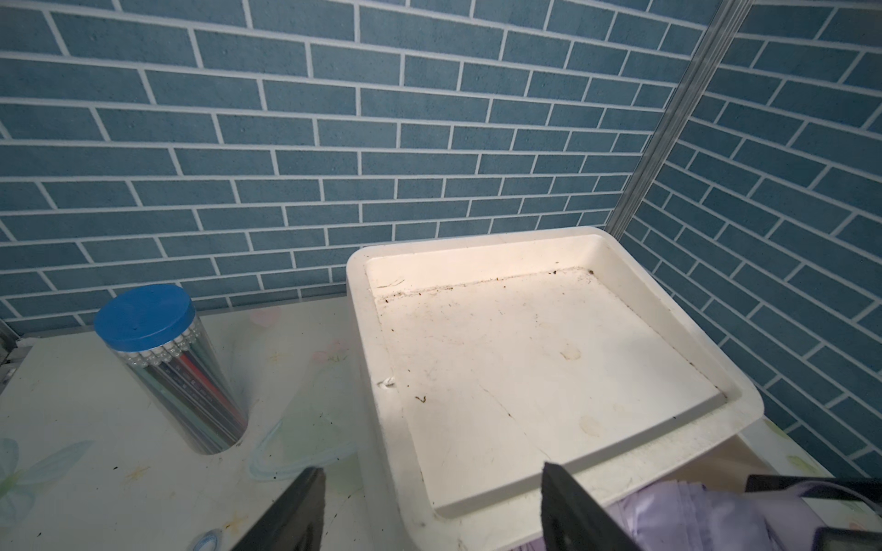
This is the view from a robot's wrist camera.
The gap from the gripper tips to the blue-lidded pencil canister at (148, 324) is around 12in.
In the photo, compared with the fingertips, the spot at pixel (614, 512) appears lower.
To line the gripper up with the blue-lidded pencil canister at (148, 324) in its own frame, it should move 10in to the left and 2in down.
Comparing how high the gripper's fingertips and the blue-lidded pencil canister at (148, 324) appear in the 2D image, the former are lower.
